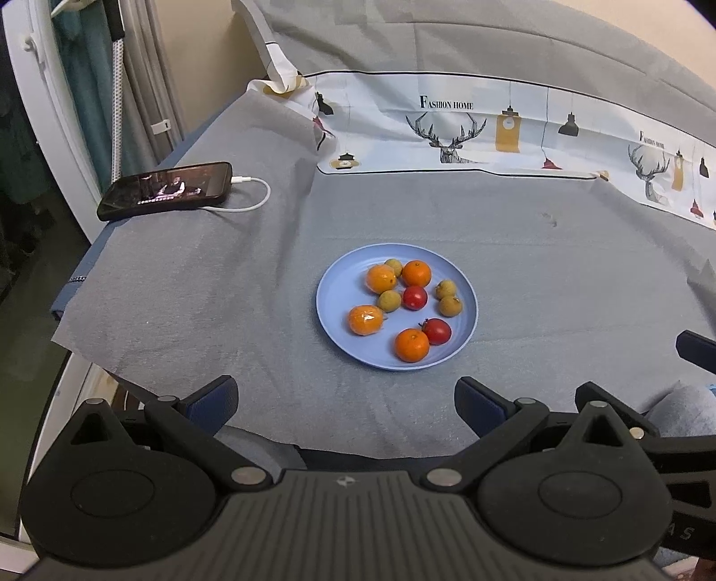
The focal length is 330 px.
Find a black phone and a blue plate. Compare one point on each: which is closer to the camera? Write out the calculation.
Black phone: at (192, 186), depth ≈ 32.1 cm
Blue plate: at (341, 287), depth ≈ 42.9 cm
Depths: 32.1 < 42.9
Closer: black phone
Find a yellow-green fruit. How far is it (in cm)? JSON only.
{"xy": [389, 301], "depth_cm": 40.2}
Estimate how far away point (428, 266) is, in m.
0.448
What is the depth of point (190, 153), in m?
0.376
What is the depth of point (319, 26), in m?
0.535
